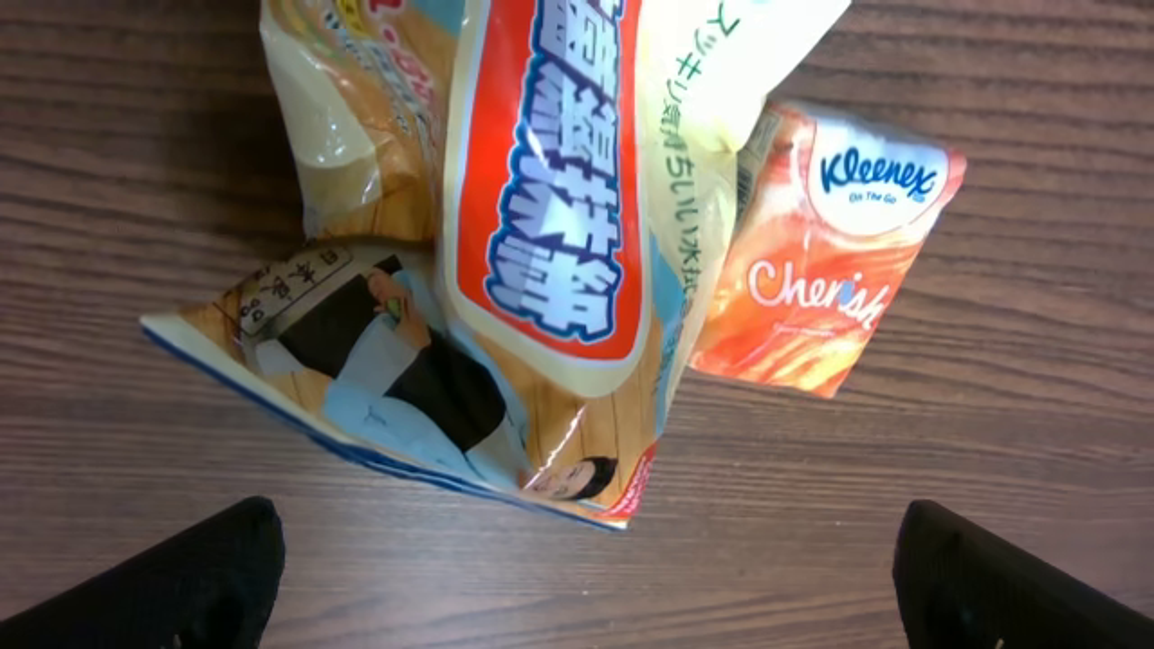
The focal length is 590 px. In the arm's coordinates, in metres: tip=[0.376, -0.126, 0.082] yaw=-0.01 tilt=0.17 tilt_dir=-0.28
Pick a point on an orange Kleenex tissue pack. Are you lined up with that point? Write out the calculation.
Orange Kleenex tissue pack: pixel (848, 182)
Going straight down, the gripper lands at: (552, 424)
Error right in the picture ≈ 0.076 m
Error up in the picture ≈ 0.039 m
Picture right, in the arm's axes = (cos(yaw), sin(yaw)) = (cos(-0.01), sin(-0.01)) = (1.000, -0.010)
Picture up, in the arm's axes = (-sin(yaw), cos(yaw)) = (0.010, 1.000)
Move = error right * picture right + error up * picture up = 0.076 * (1.000, -0.010) + 0.039 * (0.010, 1.000) = (0.076, 0.038) m
New position = tip + move = (0.376, -0.126) + (0.076, 0.038) = (0.452, -0.088) m
Length of the move = sqrt(0.076^2 + 0.038^2) = 0.085 m
Lined up (within 0.02 m)? 0.085 >= 0.02, so no
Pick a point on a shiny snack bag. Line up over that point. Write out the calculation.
Shiny snack bag: pixel (466, 336)
Going straight down, the gripper lands at: (552, 424)
Error right in the picture ≈ -0.016 m
Error up in the picture ≈ 0.014 m
Picture right, in the arm's axes = (cos(yaw), sin(yaw)) = (cos(-0.01), sin(-0.01)) = (1.000, -0.010)
Picture up, in the arm's axes = (-sin(yaw), cos(yaw)) = (0.010, 1.000)
Move = error right * picture right + error up * picture up = -0.016 * (1.000, -0.010) + 0.014 * (0.010, 1.000) = (-0.016, 0.014) m
New position = tip + move = (0.376, -0.126) + (-0.016, 0.014) = (0.360, -0.112) m
Length of the move = sqrt((-0.016)^2 + 0.014^2) = 0.021 m
Lined up to begin with (within 0.02 m)? 0.021 >= 0.02, so no
